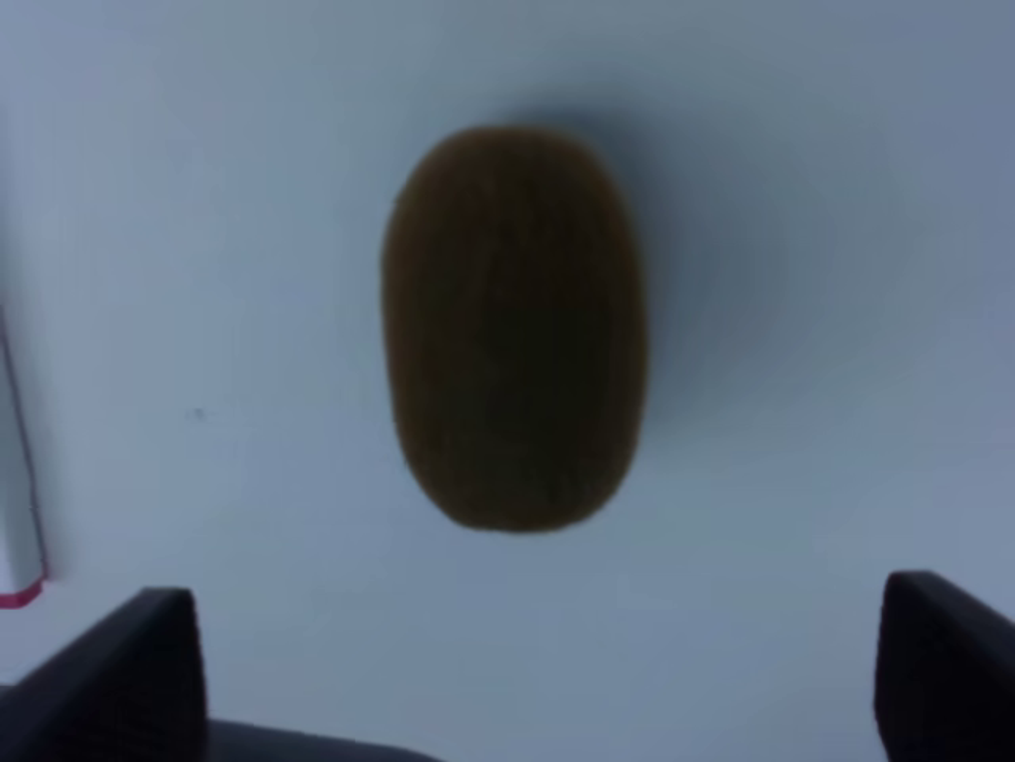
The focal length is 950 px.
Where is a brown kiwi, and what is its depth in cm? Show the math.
Location: (516, 326)
Edges: (501, 125), (528, 531)
Apparent span = √((528 - 501)² + (531 - 125)²) = 407 px
Actual span ≈ 8.1 cm
Distance = focal length · actual span / apparent span = 950 · 8.1 / 407 = 18.9 cm
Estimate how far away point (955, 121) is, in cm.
19.7
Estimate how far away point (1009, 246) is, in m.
0.202
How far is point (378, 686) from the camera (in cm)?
26.4
